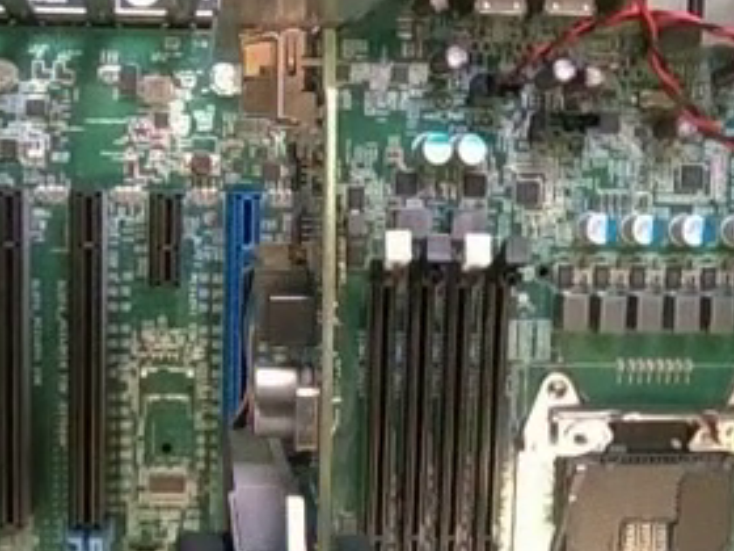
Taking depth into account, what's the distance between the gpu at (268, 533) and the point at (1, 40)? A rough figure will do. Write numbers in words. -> One hundred seventy-four millimetres
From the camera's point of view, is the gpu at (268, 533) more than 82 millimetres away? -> Yes
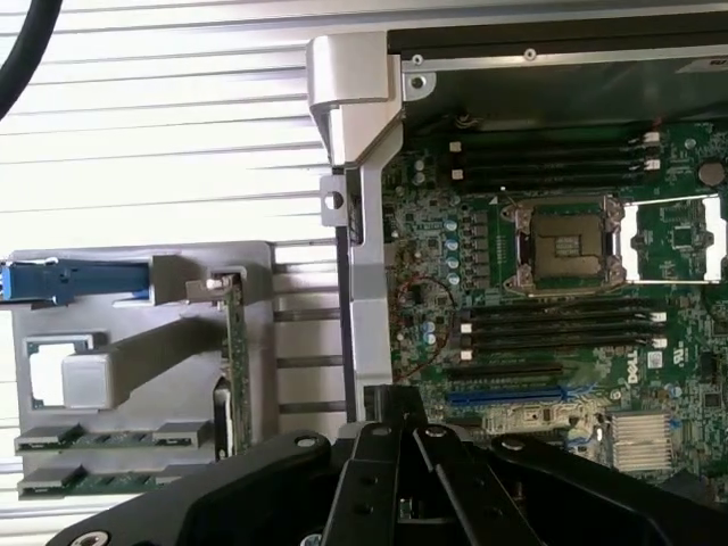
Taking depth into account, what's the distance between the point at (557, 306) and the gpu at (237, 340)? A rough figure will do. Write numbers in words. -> Two hundred forty-three millimetres
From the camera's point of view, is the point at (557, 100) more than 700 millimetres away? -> No
